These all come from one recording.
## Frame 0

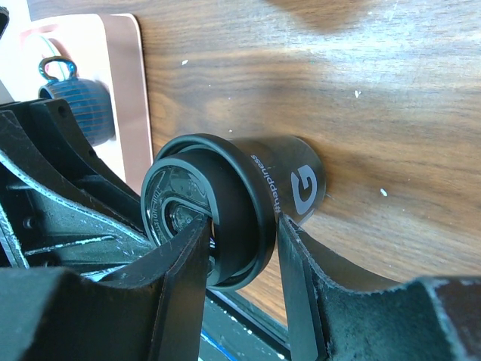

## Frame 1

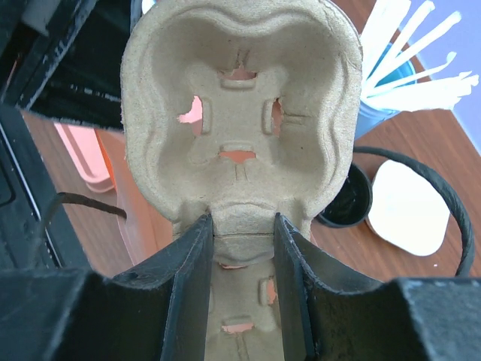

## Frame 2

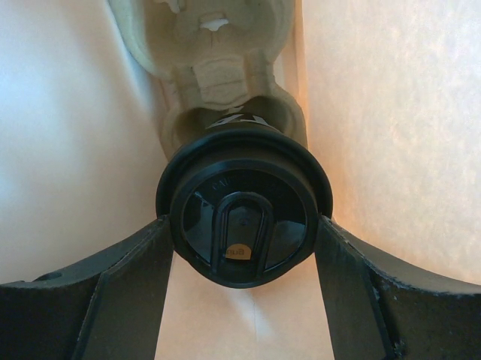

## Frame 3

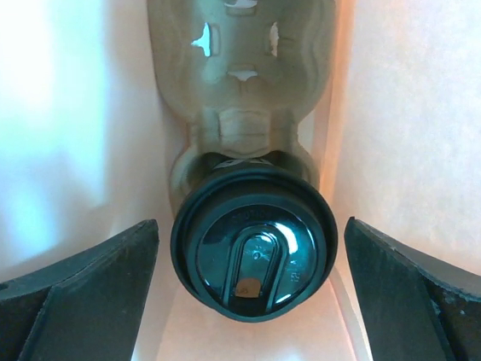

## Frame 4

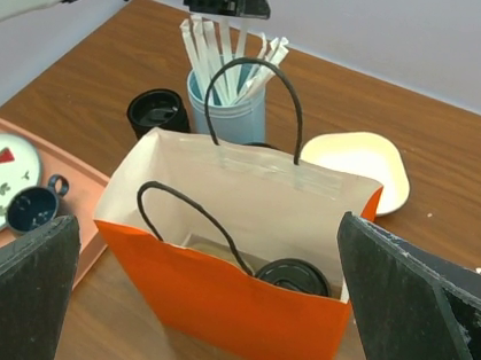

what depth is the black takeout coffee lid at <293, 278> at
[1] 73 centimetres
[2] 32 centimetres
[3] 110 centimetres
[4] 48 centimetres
4
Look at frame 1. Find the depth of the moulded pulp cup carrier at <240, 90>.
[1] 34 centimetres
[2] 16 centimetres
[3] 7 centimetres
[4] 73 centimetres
2
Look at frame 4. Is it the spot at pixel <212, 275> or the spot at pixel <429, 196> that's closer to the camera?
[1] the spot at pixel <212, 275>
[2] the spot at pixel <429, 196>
1
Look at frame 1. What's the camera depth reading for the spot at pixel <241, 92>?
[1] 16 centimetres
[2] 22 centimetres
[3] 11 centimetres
1
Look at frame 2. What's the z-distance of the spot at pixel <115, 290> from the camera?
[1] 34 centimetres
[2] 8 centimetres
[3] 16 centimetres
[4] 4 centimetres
2
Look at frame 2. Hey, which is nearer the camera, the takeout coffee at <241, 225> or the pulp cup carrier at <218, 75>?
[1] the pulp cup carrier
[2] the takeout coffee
2
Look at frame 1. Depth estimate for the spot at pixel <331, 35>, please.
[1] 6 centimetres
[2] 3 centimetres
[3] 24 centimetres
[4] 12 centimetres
4
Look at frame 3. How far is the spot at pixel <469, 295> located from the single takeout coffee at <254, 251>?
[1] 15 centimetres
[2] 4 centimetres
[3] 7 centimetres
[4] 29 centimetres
3
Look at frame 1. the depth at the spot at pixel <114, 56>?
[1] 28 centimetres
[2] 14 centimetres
2
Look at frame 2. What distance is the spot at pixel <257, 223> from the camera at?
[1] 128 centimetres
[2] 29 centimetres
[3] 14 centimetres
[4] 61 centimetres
3
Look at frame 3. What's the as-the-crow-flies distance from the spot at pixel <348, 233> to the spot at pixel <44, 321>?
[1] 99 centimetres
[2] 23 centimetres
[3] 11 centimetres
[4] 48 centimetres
3
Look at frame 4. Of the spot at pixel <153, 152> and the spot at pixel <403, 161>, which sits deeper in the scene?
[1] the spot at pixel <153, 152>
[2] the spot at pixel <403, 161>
2
